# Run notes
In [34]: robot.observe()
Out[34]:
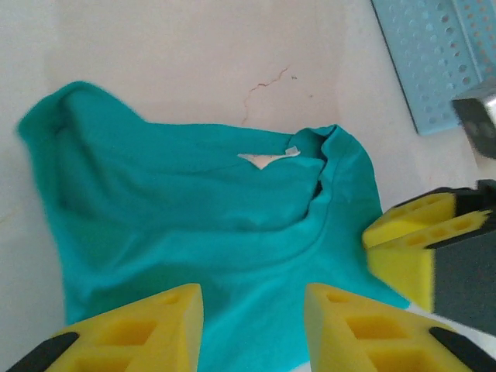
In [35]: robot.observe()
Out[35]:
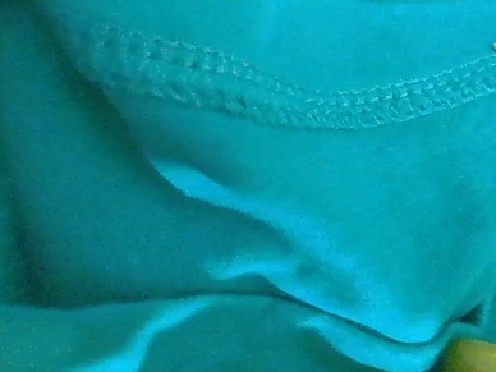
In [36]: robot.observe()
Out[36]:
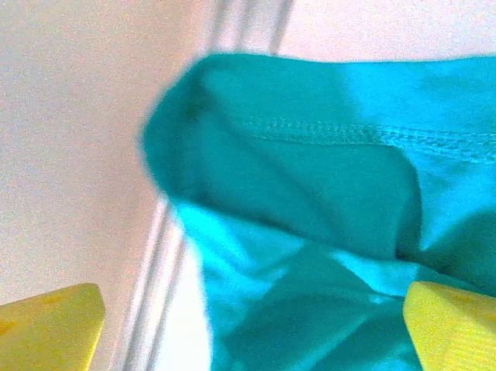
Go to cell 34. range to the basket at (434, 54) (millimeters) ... 360
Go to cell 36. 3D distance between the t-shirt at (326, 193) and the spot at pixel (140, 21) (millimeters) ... 202
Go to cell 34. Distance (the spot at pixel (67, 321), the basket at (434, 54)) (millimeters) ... 436
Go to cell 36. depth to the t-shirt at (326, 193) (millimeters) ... 146
